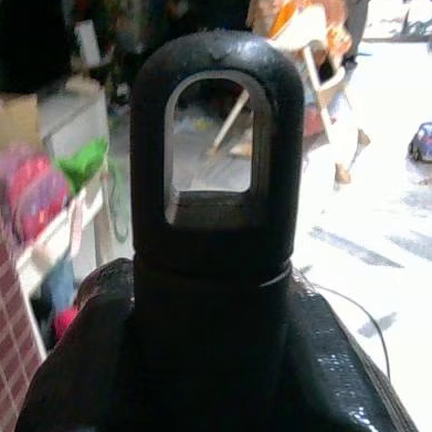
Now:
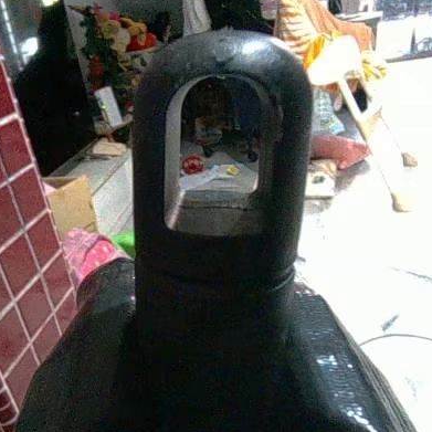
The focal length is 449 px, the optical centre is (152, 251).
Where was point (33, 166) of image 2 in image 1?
out of view
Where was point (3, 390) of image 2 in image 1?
out of view
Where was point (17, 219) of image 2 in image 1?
out of view
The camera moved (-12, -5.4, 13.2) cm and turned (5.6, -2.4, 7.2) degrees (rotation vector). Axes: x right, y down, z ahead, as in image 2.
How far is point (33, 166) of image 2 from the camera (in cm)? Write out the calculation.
In image 1: out of view, so can't triangulate
Depth by eye ≈ 45.3 cm
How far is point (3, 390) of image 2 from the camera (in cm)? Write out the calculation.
In image 1: out of view, so can't triangulate
Depth by eye ≈ 40.1 cm
